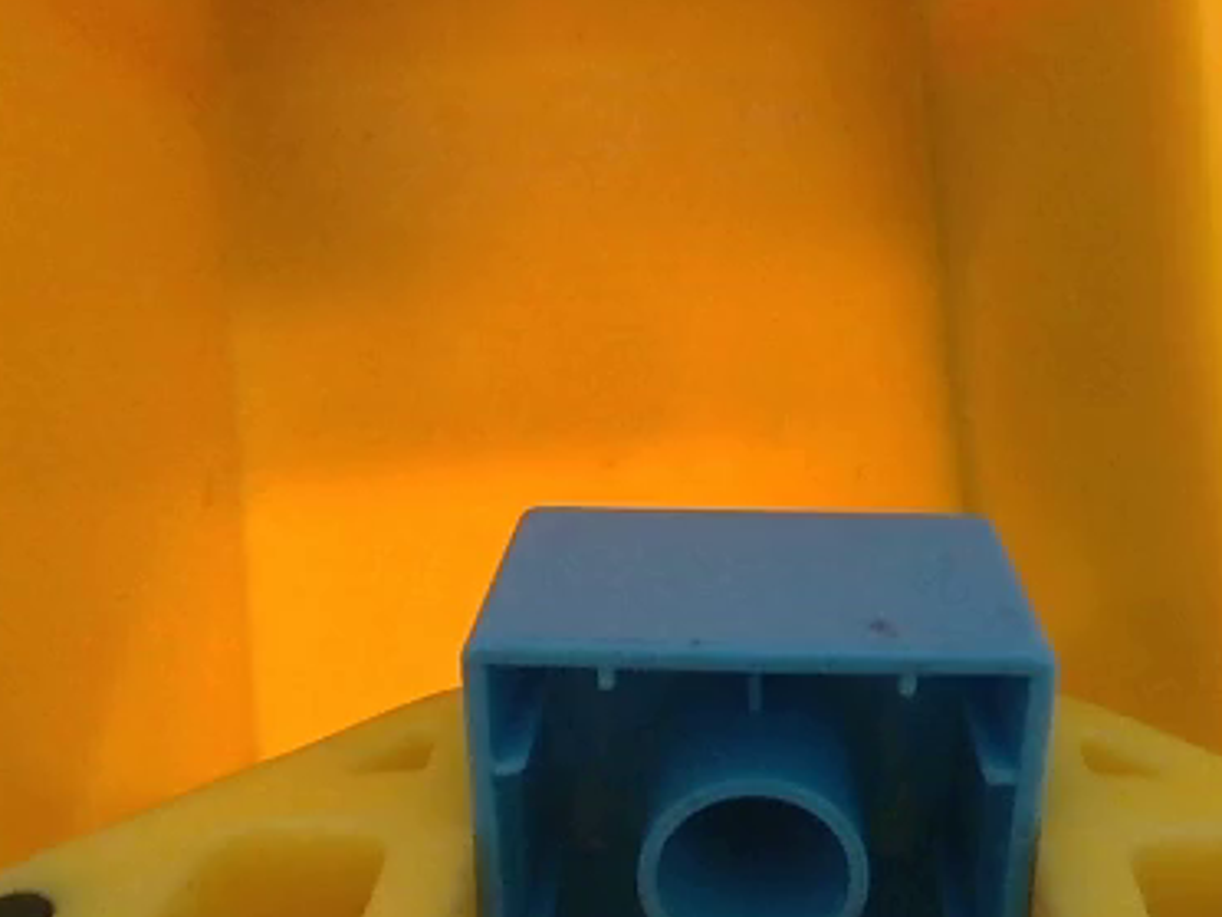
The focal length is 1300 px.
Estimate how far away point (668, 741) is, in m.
0.072
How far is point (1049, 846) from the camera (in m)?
0.069
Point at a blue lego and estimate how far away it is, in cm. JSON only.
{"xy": [760, 728], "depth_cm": 7.1}
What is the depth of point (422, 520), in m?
0.175
